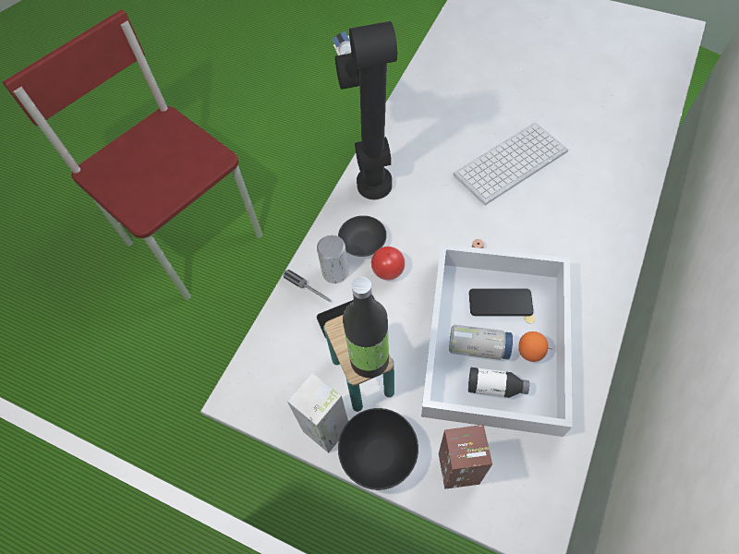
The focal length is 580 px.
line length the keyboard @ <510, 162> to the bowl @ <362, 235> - 46 cm
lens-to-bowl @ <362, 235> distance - 150 cm
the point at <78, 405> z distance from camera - 207 cm
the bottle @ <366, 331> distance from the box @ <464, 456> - 30 cm
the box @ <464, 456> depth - 103 cm
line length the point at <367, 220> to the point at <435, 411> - 53 cm
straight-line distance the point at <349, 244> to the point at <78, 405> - 126 cm
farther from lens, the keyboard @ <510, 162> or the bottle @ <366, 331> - the keyboard
